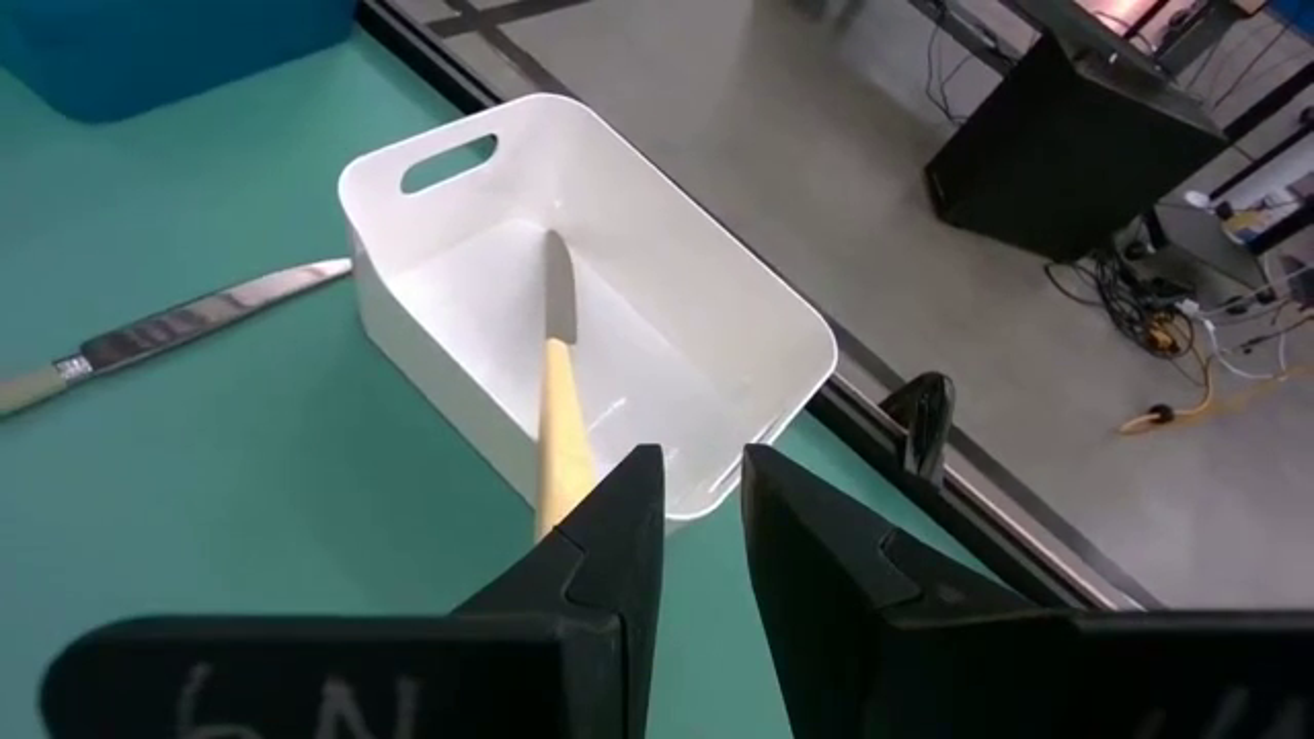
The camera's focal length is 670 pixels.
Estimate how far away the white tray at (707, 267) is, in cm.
31.3
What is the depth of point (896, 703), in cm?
5.9
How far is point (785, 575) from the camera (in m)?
0.086
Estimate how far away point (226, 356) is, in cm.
28.4
